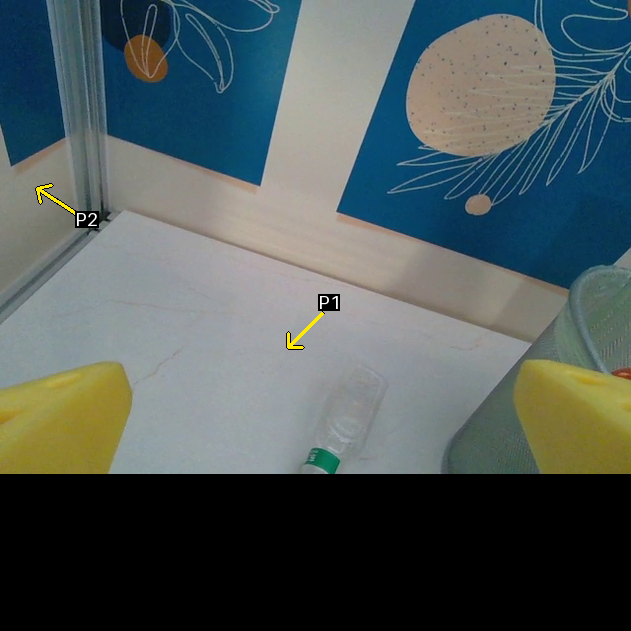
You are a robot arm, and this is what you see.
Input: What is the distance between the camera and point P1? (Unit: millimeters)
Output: 544
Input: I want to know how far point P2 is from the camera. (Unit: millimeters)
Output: 536
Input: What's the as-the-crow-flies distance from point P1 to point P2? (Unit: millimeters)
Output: 415
